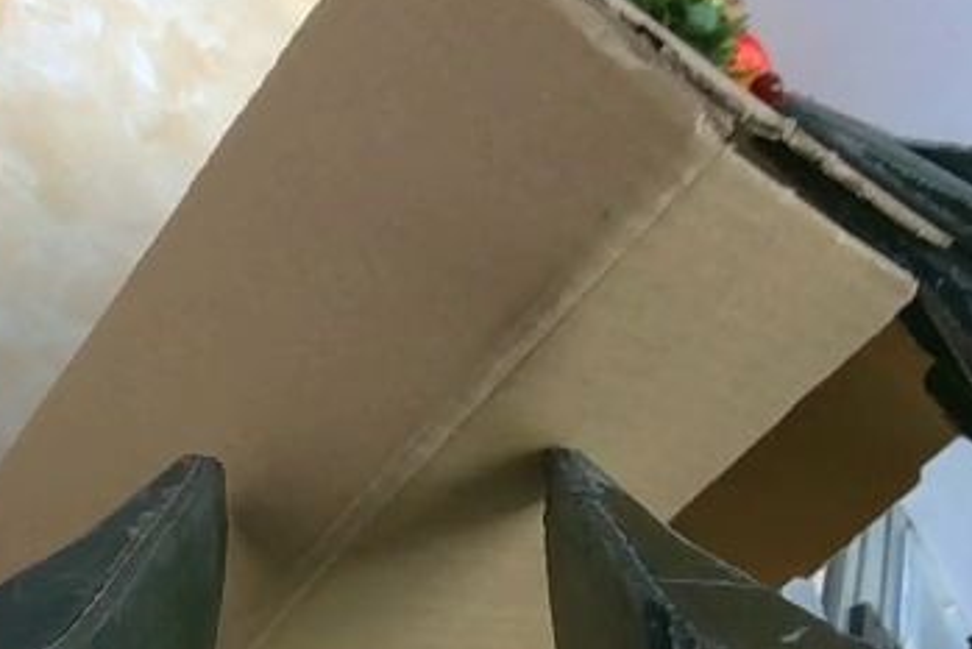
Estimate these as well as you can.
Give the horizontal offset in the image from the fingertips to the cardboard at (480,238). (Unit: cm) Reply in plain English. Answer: About 1.2 cm to the right, I think.
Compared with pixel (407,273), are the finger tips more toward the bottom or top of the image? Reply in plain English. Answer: The finger tips are nearer the bottom of the image than pixel (407,273).
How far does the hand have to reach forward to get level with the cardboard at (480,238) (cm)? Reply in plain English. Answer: 1.3 cm from the fingertips.
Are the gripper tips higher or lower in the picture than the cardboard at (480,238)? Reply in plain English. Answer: In the picture, the gripper tips appear lower than the cardboard at (480,238).
